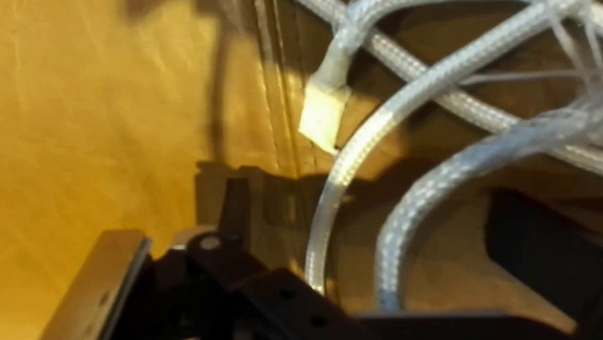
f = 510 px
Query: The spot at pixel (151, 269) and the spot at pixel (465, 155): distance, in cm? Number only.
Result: 8.6
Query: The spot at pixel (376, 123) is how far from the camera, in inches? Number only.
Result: 5.7
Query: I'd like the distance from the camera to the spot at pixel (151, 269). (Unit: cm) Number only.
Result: 11.5
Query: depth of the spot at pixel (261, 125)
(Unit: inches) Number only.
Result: 6.1
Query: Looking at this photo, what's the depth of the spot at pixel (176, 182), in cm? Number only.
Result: 16.0
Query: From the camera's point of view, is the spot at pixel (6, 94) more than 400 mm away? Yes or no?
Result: no
